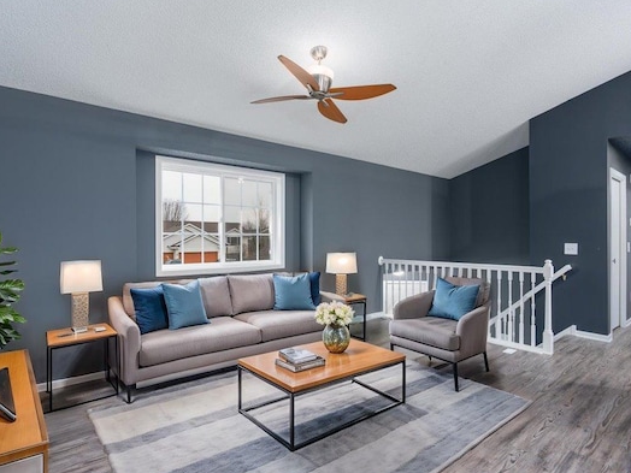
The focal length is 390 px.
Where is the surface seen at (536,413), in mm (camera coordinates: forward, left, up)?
(2676, -1613, -1290)

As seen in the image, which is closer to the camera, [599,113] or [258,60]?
[258,60]

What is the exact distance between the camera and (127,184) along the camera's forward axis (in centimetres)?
386

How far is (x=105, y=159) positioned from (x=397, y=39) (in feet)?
9.36

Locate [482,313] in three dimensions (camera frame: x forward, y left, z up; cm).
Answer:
(335, -150, -69)

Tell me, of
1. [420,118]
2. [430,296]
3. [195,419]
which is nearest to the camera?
[195,419]

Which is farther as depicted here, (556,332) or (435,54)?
(556,332)

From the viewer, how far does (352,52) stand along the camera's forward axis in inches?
130

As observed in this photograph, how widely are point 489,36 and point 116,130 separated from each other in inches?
139

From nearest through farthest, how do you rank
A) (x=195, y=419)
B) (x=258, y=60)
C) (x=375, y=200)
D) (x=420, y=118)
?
(x=195, y=419), (x=258, y=60), (x=420, y=118), (x=375, y=200)

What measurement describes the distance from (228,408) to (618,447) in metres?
2.60

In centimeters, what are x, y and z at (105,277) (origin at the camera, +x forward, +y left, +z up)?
(377, 196, -39)

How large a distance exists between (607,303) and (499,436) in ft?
10.4

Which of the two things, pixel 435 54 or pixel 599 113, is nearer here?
pixel 435 54

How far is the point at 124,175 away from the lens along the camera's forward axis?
384 centimetres

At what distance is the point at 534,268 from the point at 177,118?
13.4 ft

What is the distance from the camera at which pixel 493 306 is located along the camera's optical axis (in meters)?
6.58

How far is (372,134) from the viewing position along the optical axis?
499 cm

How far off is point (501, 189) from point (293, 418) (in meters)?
5.74

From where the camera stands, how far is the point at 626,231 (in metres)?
5.26

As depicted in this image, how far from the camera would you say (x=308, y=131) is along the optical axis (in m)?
4.71

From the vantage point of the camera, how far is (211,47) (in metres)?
3.12

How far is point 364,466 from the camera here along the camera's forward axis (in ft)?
7.02
